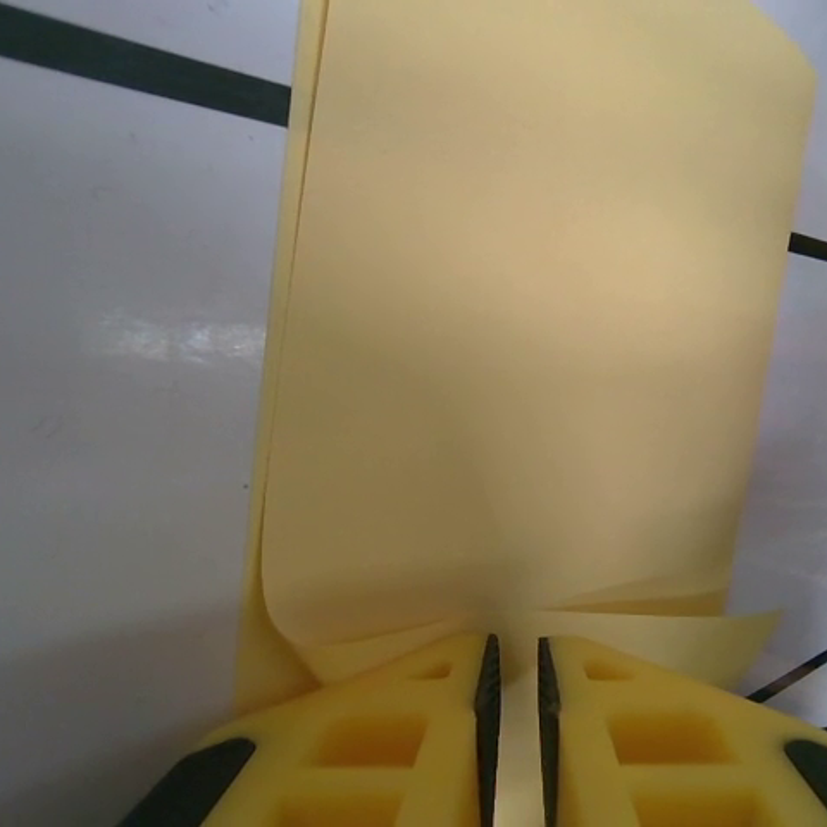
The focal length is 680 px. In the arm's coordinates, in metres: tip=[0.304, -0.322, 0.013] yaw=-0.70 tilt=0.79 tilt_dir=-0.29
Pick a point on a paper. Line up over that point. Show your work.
Paper: pixel (536, 214)
Where the gripper would land: (497, 653)
Offset right in the image ≈ 0.007 m
Offset up in the image ≈ 0.061 m
Image right, in the arm's axes = (cos(yaw), sin(yaw)) = (cos(-0.70), sin(-0.70)) = (0.765, -0.644)
Image up, in the arm's axes = (-sin(yaw), cos(yaw)) = (0.644, 0.765)
Move = offset right × image right + offset up × image up = 0.007 × (0.765, -0.644) + 0.061 × (0.644, 0.765) = (0.045, 0.042) m
Goal = tip + move = (0.304, -0.322) + (0.045, 0.042) = (0.349, -0.280) m
Length of the move = √(0.045² + 0.042²) = 0.062 m
Lined up before moving (within 0.02 m)? 0.062 ≥ 0.02, so no
